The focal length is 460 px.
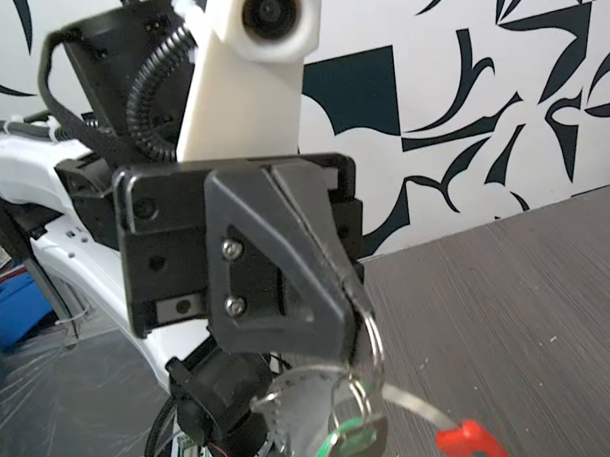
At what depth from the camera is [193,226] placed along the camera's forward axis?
17.8 centimetres

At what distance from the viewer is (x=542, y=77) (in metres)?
0.694

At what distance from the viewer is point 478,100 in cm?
70.4

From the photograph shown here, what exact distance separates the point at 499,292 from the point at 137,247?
0.553 metres

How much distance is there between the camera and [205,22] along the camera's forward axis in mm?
168

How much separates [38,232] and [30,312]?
346mm

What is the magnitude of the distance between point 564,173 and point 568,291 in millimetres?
305

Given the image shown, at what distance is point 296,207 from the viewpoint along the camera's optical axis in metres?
0.163

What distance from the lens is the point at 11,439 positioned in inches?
24.62

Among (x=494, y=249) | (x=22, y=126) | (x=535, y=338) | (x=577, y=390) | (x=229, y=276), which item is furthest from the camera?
(x=494, y=249)

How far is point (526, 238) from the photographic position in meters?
0.684

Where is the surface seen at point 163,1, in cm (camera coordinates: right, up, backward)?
(-6.5, 10.2, -22.9)

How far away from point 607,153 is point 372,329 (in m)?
0.871

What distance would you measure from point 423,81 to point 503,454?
60.7 centimetres

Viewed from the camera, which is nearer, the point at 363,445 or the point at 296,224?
the point at 363,445

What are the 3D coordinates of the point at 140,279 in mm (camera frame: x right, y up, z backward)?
(-59, -17, -183)

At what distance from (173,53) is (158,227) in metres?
0.079

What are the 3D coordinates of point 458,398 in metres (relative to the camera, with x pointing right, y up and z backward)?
(0.177, -0.182, -0.505)

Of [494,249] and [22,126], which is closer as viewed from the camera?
[22,126]

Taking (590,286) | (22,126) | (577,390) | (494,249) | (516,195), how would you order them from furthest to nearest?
1. (516,195)
2. (494,249)
3. (590,286)
4. (577,390)
5. (22,126)

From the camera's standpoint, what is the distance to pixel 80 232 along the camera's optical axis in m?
0.504

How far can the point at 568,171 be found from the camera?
789 mm

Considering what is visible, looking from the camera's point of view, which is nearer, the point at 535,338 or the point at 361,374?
the point at 361,374
